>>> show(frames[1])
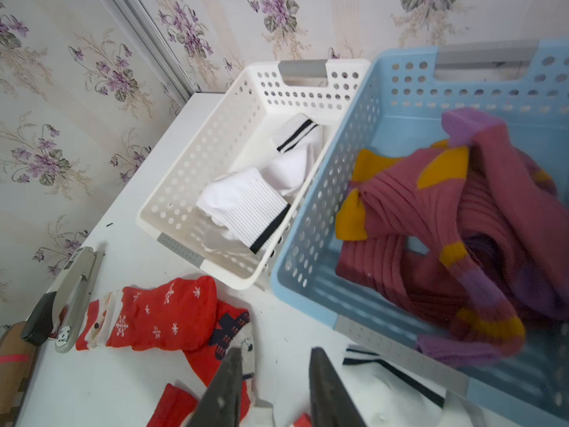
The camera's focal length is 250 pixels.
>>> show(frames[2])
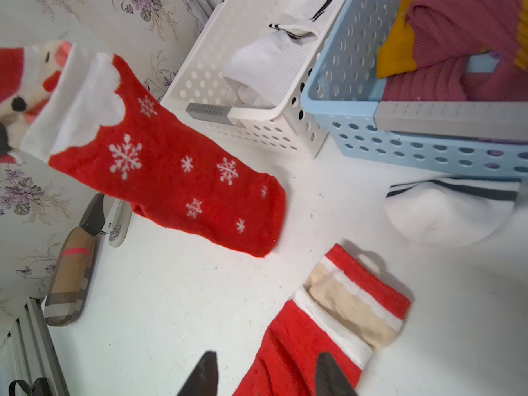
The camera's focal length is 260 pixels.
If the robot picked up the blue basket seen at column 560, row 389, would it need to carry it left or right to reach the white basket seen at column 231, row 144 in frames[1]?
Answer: left
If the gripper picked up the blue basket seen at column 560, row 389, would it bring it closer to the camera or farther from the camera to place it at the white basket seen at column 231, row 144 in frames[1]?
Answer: farther
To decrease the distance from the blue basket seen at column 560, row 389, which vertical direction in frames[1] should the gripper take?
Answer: down
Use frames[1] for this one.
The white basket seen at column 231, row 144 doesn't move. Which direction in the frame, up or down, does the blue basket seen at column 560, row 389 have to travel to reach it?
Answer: up
